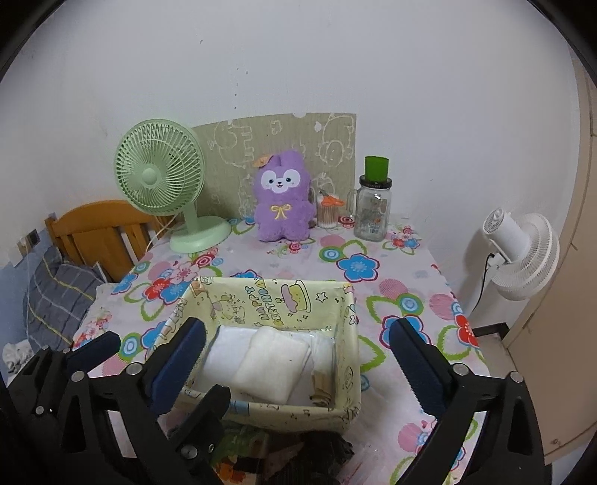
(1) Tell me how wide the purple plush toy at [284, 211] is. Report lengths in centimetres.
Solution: approx. 12.4 centimetres
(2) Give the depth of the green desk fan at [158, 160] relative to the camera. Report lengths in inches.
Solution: approx. 14.0 inches
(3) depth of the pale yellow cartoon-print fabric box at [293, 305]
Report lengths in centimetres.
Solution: approx. 27.7 centimetres
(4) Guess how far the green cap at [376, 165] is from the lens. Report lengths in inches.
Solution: approx. 16.9 inches
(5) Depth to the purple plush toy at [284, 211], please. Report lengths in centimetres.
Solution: approx. 50.5 centimetres
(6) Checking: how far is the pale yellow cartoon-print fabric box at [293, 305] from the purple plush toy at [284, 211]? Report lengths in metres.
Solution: approx. 0.279 metres
